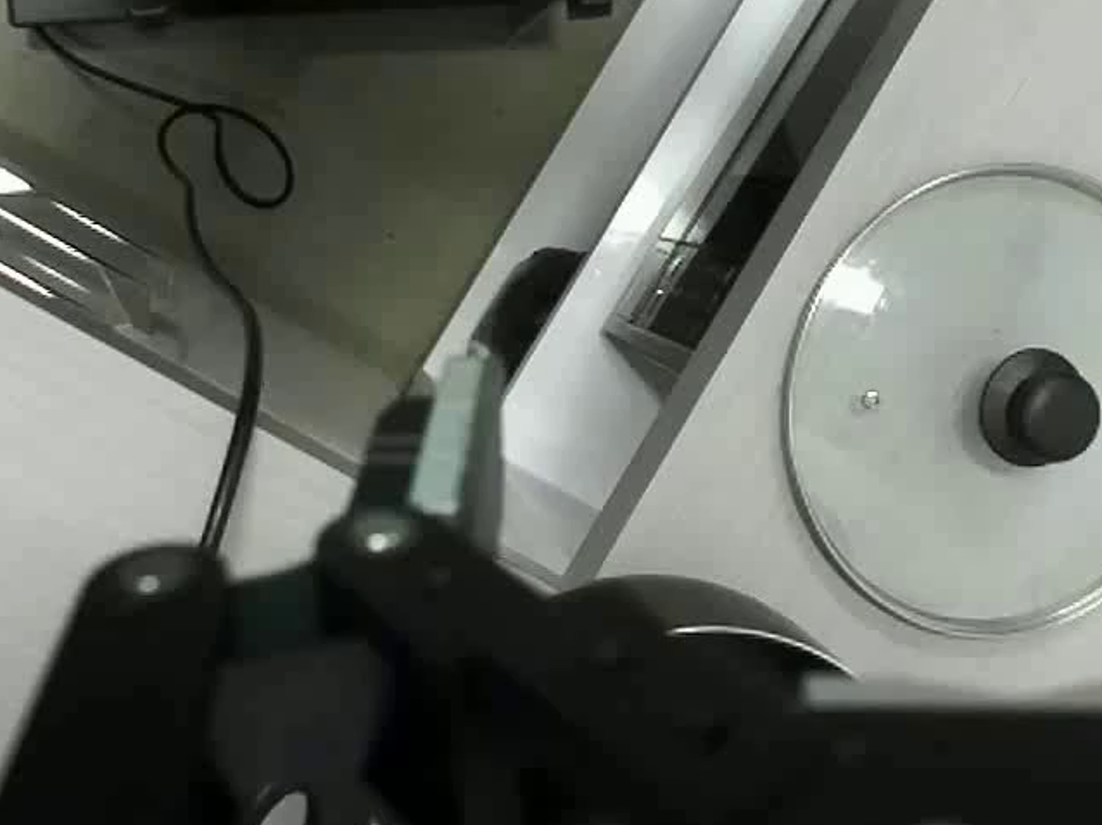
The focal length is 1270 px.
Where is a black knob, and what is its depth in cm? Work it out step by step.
Location: (1037, 397)
Edge pixels: (994, 369), (1079, 453)
Size in the image = sqrt((1079 - 994)^2 + (453 - 369)^2) = 120 px
True size: about 5.9 cm
Depth = focal length * true size / size in the image = 1270 * 5.9 / 120 = 62.4 cm
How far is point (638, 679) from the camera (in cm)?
9.0
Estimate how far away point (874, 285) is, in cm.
65.0
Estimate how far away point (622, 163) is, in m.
1.344
